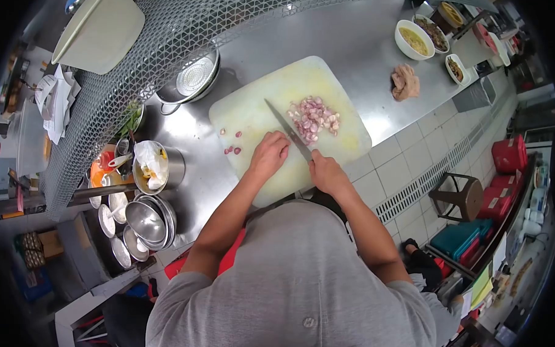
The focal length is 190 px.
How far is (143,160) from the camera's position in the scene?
0.460 meters

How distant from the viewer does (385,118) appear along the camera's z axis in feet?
1.675

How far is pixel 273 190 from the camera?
1.666 feet

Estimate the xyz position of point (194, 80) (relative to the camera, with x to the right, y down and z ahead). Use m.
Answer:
(-0.263, -0.295, 0.507)

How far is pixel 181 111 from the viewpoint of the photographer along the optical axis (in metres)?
0.565

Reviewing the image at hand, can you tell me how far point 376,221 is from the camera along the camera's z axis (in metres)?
0.352

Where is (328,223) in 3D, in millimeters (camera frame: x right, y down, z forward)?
(100, 100, 358)

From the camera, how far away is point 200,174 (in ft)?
1.821

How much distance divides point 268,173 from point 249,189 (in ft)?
0.186

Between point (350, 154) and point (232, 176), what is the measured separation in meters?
0.347

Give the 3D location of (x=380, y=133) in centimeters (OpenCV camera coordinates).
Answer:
(31.7, -12.3, 51.2)

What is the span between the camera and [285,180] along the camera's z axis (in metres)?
0.502

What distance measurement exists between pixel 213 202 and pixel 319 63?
0.539m

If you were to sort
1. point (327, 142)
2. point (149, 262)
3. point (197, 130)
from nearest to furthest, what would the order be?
point (327, 142), point (197, 130), point (149, 262)

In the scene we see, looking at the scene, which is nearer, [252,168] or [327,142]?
[252,168]

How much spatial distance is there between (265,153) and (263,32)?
45.9cm

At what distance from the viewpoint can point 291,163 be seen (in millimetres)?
502

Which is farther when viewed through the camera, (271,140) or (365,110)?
(365,110)

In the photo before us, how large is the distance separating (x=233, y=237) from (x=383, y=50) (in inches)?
30.10

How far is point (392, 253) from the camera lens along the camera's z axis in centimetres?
32.0

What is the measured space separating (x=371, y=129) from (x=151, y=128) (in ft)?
2.442

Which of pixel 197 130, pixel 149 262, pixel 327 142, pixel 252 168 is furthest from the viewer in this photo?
pixel 149 262

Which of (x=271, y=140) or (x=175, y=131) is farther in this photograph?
(x=175, y=131)
